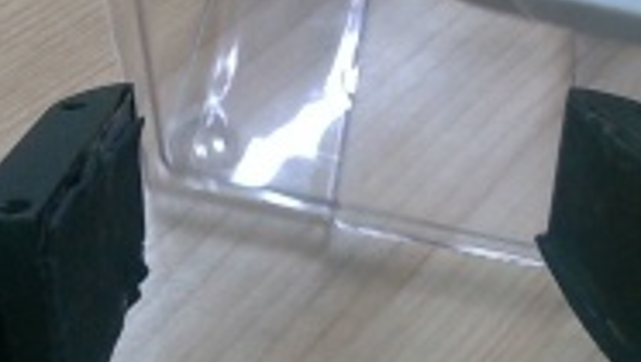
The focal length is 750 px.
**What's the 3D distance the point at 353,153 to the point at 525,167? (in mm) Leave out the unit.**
43

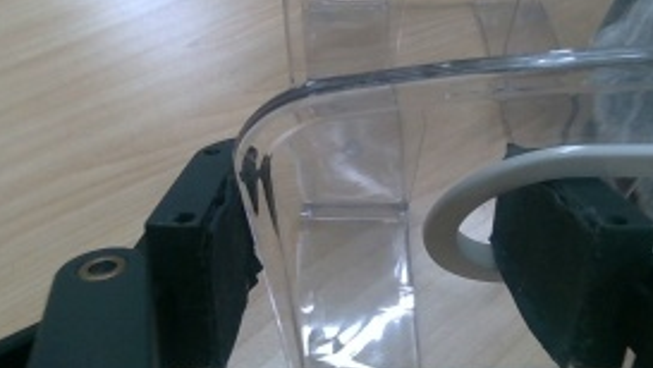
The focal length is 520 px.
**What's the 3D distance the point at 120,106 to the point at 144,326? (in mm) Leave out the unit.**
236

